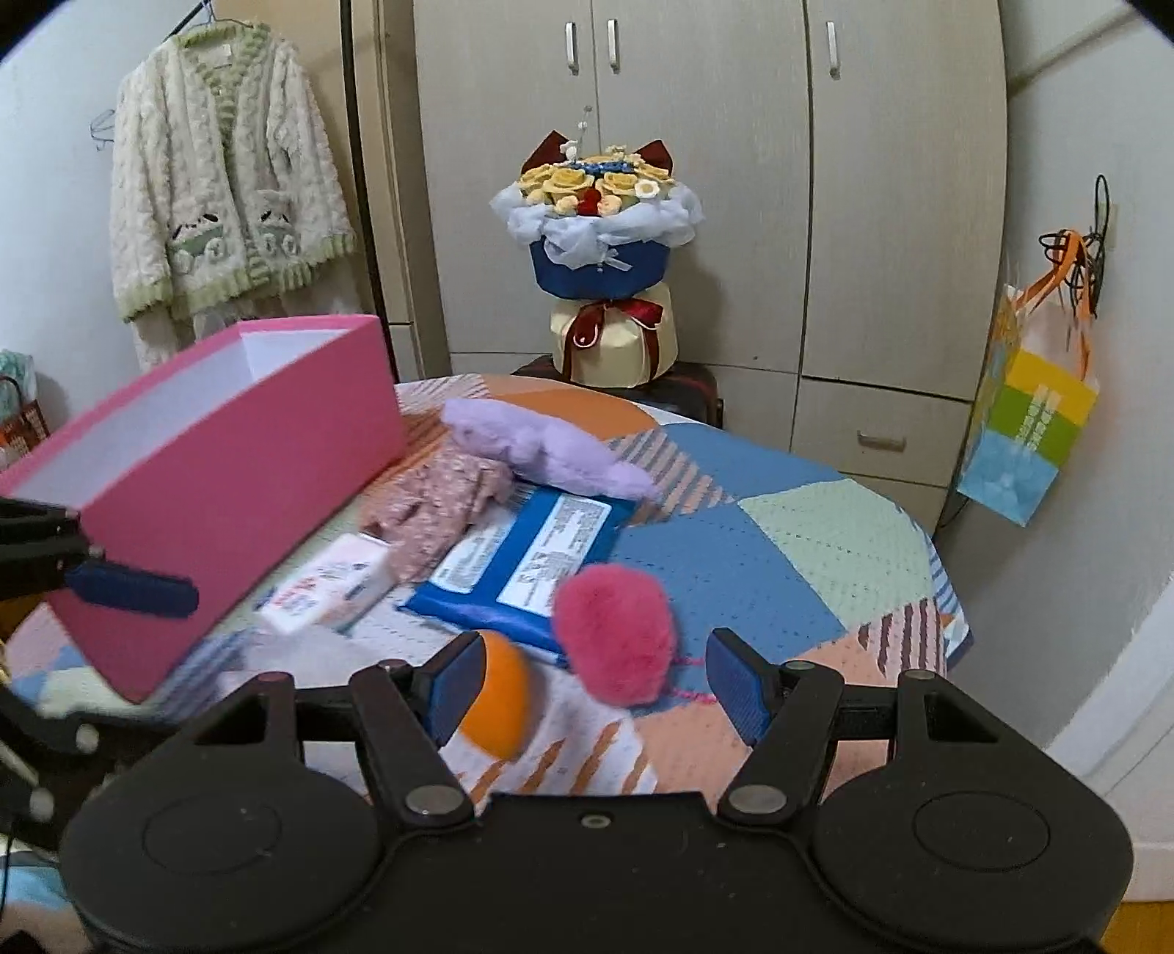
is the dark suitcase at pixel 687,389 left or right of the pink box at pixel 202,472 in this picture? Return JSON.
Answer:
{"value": "right"}
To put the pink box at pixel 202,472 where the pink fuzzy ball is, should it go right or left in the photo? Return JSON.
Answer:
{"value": "right"}
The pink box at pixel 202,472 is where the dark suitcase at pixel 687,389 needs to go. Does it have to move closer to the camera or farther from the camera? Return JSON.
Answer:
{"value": "closer"}
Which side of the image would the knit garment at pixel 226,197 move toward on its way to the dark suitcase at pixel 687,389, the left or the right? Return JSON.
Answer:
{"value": "right"}
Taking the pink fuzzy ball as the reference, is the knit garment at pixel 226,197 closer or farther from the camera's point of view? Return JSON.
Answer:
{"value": "farther"}
